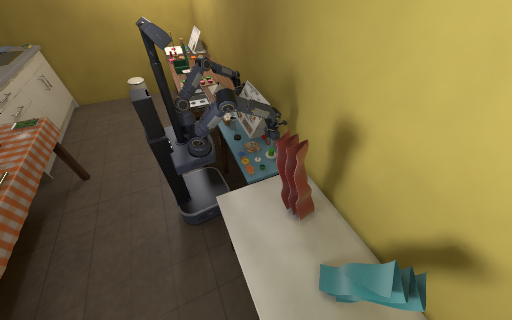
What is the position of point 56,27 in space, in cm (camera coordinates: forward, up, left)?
(251.8, 177.1, 266.7)

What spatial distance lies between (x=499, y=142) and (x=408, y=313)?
72.5 centimetres

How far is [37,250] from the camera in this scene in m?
1.599

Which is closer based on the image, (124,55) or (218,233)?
(218,233)

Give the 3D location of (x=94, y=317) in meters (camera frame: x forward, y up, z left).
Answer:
(1.309, -1.095, 1.123)

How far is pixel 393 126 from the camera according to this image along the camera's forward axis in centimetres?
65.6

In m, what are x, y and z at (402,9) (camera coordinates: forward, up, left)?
(0.541, 0.432, -0.420)

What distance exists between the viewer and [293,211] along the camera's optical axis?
1004 millimetres

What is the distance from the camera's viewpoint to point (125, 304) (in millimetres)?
1363

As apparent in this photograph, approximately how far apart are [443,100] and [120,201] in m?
2.458

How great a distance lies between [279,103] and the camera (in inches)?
52.26

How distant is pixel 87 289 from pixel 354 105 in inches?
84.99

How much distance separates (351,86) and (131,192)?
2.231m

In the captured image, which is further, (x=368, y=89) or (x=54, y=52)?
(x=54, y=52)

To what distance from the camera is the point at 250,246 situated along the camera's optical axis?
0.916 m

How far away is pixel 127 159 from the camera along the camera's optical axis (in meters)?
2.357

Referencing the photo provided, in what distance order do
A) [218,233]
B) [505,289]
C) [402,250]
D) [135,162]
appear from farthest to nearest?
[135,162] → [218,233] → [402,250] → [505,289]

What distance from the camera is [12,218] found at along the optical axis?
1.110m

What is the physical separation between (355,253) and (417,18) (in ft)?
3.034

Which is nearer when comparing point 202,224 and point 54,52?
point 202,224

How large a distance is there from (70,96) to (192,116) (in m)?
3.029

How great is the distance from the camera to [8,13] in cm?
228.6

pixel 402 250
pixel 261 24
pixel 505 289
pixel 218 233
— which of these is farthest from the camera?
pixel 218 233
